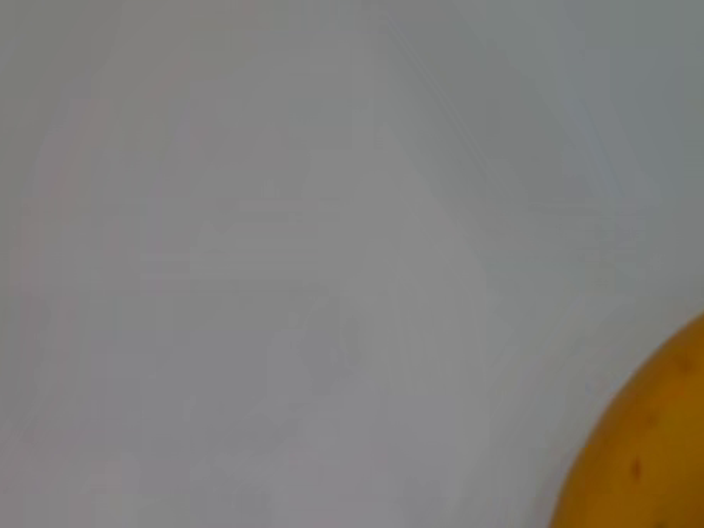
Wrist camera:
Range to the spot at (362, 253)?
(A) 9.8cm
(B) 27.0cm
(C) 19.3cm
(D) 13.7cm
B

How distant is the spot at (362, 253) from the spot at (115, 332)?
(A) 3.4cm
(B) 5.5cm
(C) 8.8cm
C

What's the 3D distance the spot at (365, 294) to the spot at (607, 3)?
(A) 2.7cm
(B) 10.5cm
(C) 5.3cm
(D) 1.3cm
B

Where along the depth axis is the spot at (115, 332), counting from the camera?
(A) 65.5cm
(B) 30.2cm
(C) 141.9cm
B

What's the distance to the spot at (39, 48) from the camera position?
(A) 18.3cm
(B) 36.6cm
B

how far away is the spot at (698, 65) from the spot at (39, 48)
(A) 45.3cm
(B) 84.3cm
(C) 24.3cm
C

